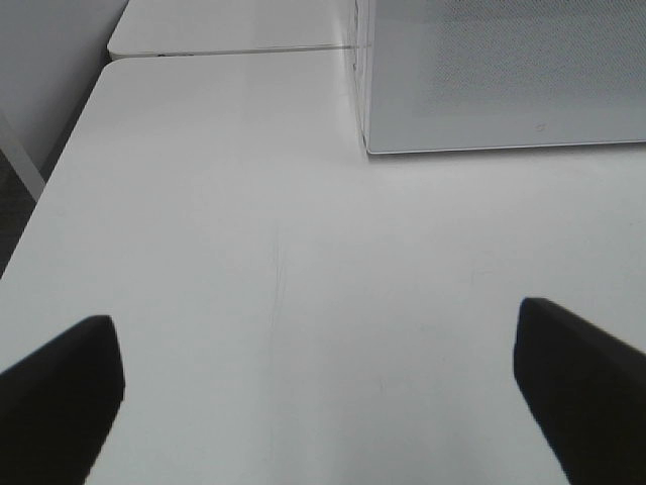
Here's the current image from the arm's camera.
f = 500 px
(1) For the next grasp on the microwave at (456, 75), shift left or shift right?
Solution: Compared with the jaws, the microwave at (456, 75) is off to the right.
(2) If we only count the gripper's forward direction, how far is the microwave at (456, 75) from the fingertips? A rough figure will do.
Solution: Looking down the gripper's axis, the fingertips are behind the microwave at (456, 75) by 37 cm.
